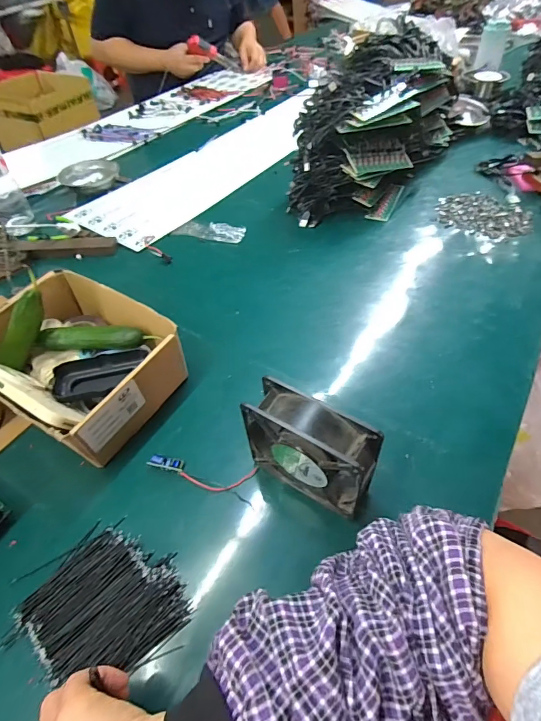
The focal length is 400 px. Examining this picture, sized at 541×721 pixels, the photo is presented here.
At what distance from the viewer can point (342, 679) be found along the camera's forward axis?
8.00 inches

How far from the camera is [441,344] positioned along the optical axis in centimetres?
53.5

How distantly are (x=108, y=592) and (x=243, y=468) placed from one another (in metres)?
0.166

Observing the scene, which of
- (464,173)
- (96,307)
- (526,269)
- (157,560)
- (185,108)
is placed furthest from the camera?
(185,108)

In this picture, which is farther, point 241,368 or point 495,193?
point 495,193

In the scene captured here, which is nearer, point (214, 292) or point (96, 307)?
point (96, 307)

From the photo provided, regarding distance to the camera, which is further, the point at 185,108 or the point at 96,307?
the point at 185,108

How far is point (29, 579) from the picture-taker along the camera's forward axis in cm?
37.0

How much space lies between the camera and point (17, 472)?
497mm

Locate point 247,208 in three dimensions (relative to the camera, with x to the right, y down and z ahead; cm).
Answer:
(-4.5, -30.2, 79.5)

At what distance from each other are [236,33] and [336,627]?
1.787 metres

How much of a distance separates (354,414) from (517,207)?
549 millimetres

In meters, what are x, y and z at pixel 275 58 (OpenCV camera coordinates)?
(0.017, -1.068, 1.418)

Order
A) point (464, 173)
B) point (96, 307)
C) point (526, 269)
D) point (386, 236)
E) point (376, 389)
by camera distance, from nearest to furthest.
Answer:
point (376, 389), point (96, 307), point (526, 269), point (386, 236), point (464, 173)

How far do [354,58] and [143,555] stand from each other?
89.3 cm

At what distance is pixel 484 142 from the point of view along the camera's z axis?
900 millimetres

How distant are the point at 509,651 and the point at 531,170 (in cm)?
86.0

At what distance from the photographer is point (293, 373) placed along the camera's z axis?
1.675 feet

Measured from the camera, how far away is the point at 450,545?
232 millimetres

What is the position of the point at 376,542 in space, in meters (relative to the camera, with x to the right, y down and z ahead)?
(0.068, 0.116, 0.254)

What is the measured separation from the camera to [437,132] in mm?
863

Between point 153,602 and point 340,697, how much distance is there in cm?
20.7

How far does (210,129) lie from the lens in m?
1.070
